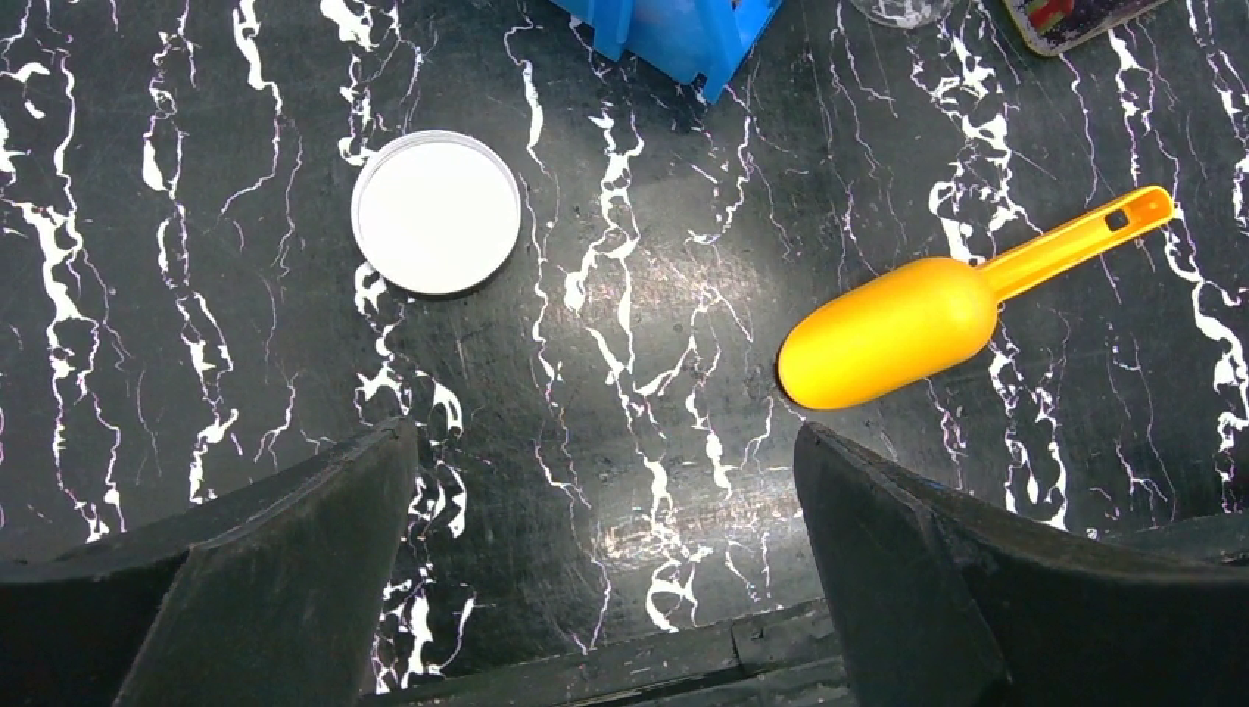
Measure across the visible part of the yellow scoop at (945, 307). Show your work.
Actual span: about 23.2 cm
Edges: (778, 381), (1174, 208)
Span in pixels = sqrt((1174 - 778)^2 + (381 - 208)^2) = 432 px
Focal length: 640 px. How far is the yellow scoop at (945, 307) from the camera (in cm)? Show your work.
Depth = focal length * actual span / span in pixels = 640 * 23.2 / 432 = 34.4 cm
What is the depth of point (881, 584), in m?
0.102
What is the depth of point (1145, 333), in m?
0.366
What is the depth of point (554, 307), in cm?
33.7
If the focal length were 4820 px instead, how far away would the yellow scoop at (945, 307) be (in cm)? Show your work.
Depth = focal length * actual span / span in pixels = 4820 * 23.2 / 432 = 258.9 cm
